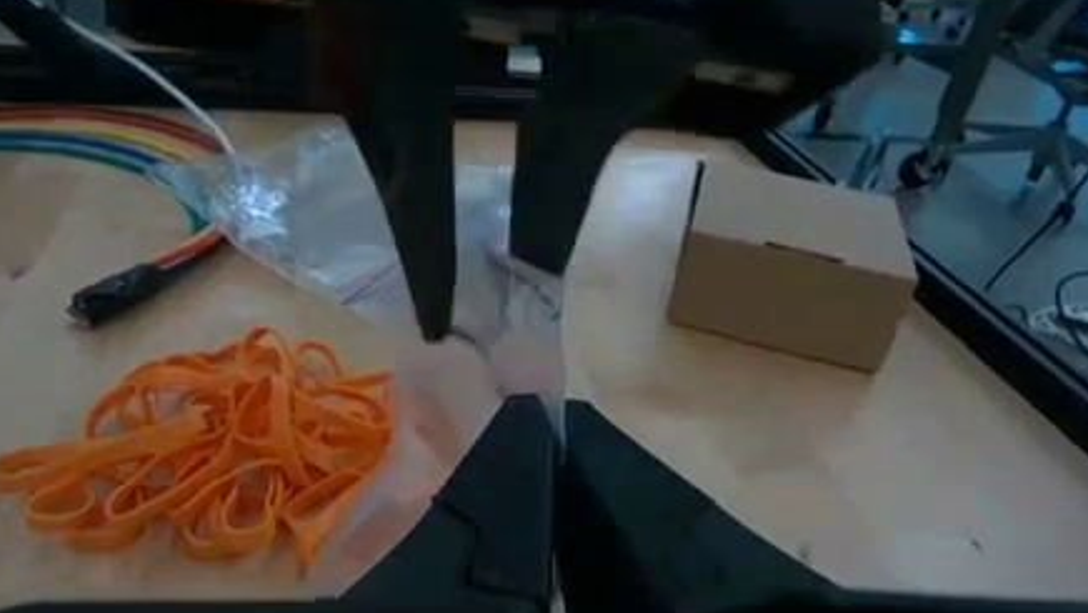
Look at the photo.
Find the true width of the cardboard box located at (796, 271).
10.3 centimeters.
